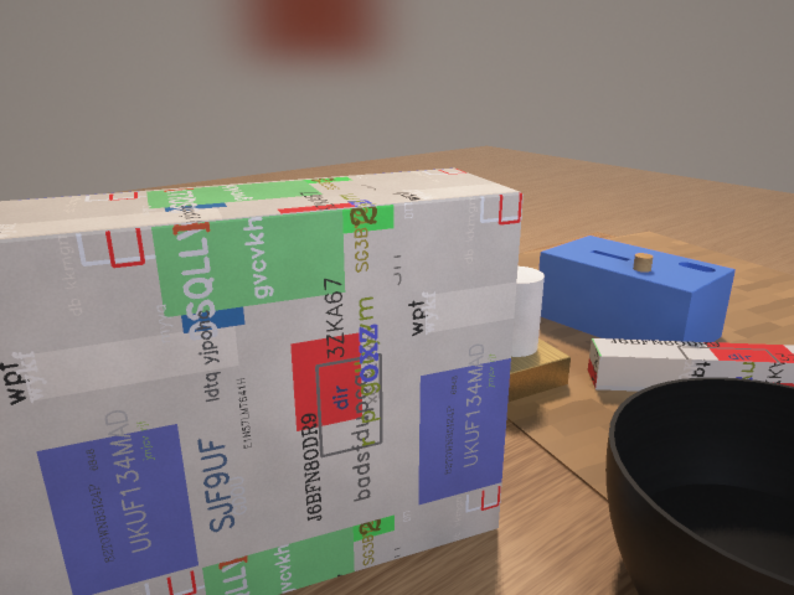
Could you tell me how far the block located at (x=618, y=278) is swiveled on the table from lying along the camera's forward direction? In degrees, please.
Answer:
42 deg
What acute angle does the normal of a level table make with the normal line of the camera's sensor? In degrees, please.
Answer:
68 deg
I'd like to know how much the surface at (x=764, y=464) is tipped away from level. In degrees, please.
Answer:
72 deg
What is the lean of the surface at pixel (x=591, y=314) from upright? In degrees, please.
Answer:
0 deg
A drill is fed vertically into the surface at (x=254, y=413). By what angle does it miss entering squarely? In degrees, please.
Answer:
90 deg
